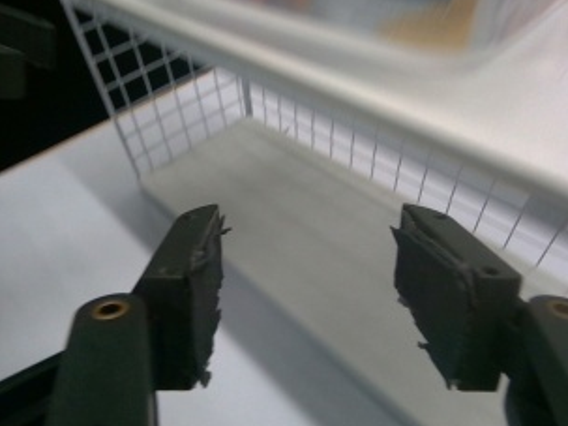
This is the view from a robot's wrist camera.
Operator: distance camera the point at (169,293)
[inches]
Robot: ~2.7 inches
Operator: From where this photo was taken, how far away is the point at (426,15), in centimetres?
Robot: ~13.6 centimetres
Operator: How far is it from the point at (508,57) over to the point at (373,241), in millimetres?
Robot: ~201 millimetres
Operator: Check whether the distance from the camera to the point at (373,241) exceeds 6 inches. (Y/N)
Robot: Y
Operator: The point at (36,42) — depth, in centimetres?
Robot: ~22.1 centimetres
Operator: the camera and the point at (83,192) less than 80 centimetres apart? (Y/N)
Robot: Y
